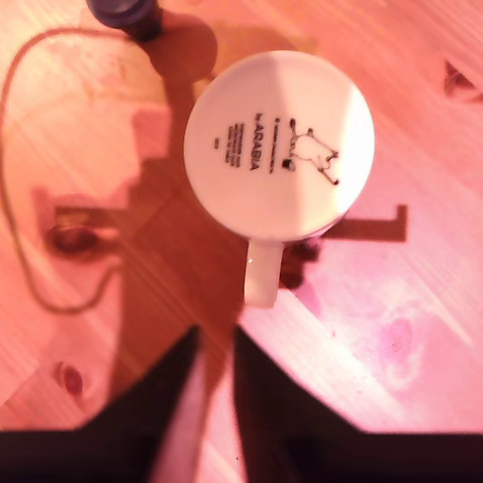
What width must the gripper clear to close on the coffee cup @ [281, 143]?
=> ~6.9cm
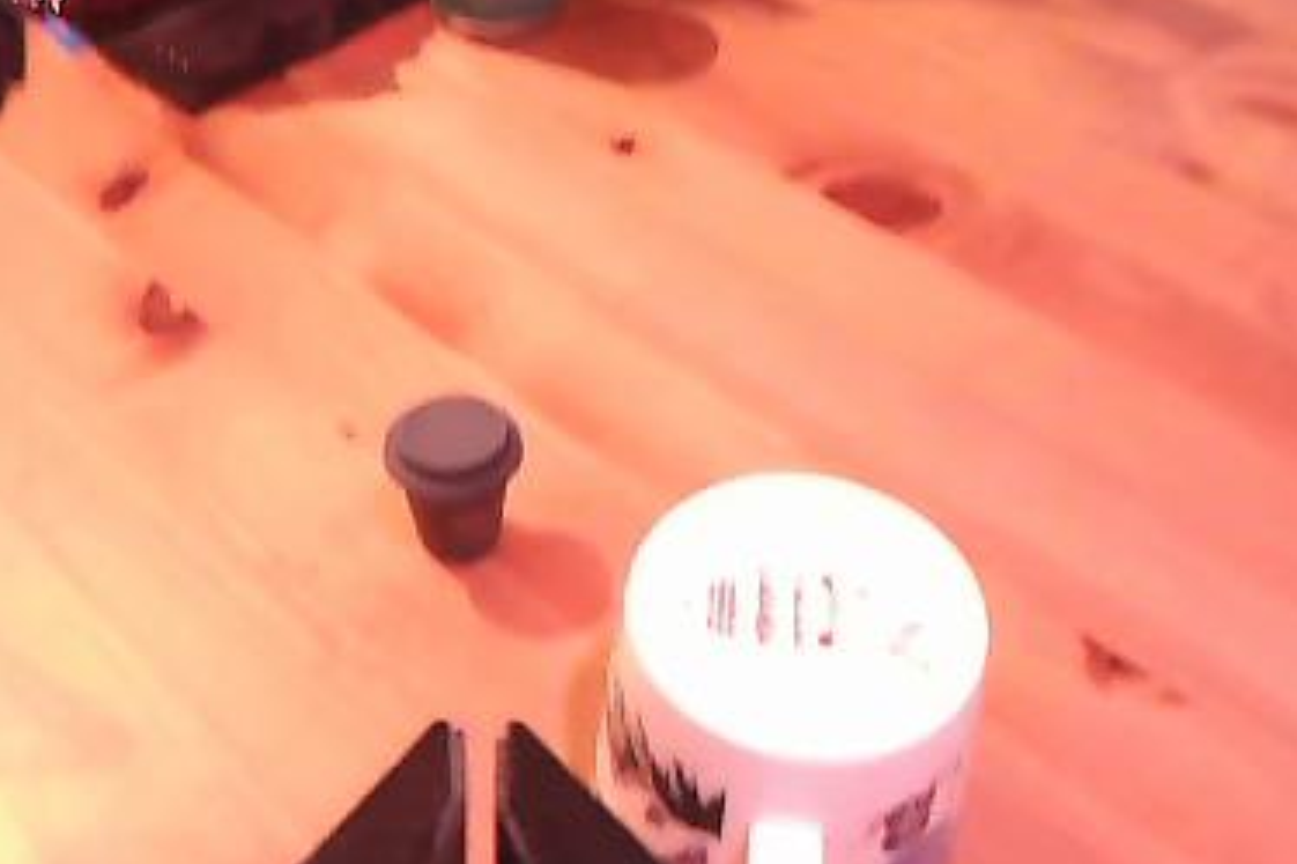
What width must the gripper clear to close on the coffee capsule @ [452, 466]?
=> ~3.1cm
